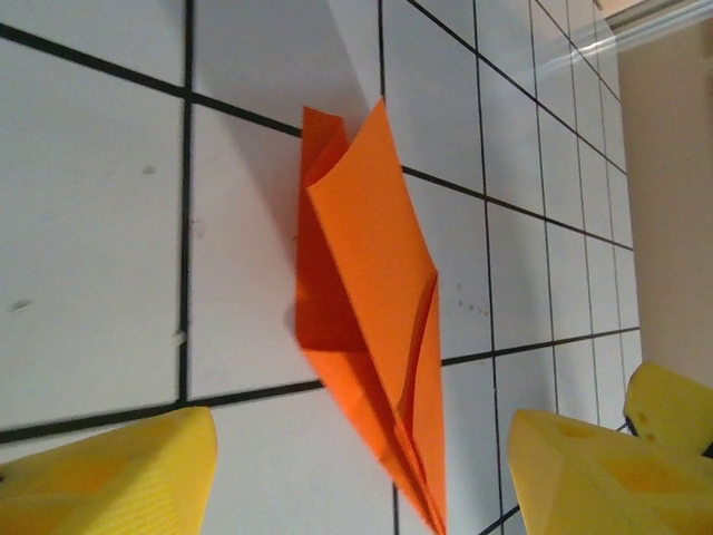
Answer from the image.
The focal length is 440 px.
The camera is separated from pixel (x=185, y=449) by 0.08 m.
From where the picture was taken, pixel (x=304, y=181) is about 0.18 m away.
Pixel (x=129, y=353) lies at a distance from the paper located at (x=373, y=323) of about 0.08 m.
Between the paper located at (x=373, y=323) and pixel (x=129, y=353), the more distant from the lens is the paper located at (x=373, y=323).
